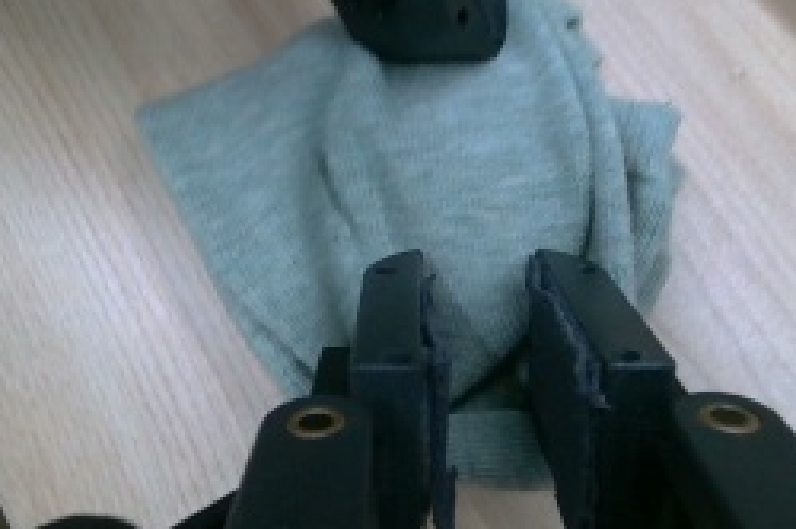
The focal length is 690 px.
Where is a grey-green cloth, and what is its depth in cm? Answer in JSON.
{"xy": [342, 157], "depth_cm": 10.2}
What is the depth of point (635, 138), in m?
0.103
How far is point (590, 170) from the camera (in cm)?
9.6
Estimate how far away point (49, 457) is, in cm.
12.4
